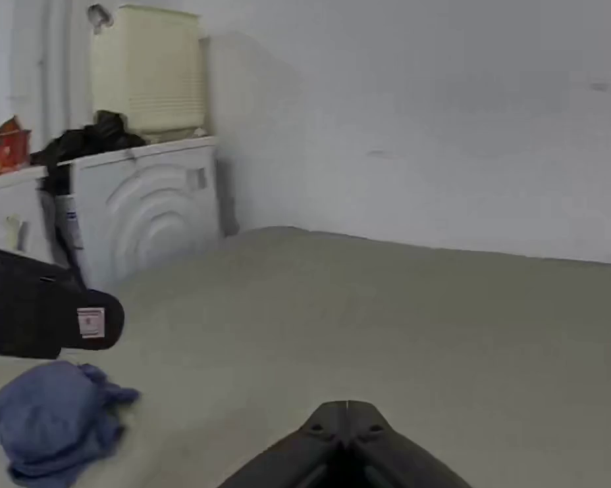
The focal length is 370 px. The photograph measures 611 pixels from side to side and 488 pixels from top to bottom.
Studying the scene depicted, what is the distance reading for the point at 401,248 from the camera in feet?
3.248

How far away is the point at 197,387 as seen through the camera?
50.9 centimetres

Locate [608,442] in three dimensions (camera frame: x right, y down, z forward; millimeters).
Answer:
(331, 229, 284)

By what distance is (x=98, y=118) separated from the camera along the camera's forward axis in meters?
1.067

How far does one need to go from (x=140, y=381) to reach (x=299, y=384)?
25.3cm

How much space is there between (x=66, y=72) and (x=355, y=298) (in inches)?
73.02

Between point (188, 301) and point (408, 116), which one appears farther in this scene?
point (408, 116)

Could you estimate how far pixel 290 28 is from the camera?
1116mm

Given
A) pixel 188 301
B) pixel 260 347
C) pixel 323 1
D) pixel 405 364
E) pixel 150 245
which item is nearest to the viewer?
pixel 405 364

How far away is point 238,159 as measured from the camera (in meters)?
1.387

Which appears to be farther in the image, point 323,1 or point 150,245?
point 150,245

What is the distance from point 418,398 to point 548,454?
178 millimetres

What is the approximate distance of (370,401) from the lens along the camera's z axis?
1.459 feet

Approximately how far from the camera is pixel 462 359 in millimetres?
495

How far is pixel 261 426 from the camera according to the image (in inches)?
16.69

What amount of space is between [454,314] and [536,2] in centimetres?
83.3

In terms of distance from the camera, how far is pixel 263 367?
1.777ft

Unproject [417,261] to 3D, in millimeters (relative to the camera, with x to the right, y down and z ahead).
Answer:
(275, 44, 891)

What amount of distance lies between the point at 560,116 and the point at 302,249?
2.622ft

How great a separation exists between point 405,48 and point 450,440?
985mm

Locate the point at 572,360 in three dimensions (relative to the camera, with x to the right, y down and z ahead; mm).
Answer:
(384, 174, 433)

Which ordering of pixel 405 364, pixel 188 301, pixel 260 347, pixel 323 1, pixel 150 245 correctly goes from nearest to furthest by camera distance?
pixel 405 364, pixel 260 347, pixel 188 301, pixel 323 1, pixel 150 245

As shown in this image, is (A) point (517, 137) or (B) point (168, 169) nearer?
(A) point (517, 137)
